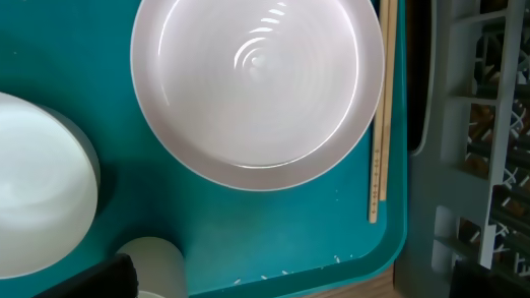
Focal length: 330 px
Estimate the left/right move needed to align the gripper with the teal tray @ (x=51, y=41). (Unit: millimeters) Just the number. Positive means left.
166
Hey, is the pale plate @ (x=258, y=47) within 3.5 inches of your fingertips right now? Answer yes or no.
no
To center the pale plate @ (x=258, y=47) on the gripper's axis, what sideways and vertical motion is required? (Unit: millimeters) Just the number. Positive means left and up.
(27, 36)
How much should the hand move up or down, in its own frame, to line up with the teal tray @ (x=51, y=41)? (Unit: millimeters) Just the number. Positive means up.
44
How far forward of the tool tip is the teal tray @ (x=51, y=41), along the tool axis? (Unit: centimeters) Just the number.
16.4
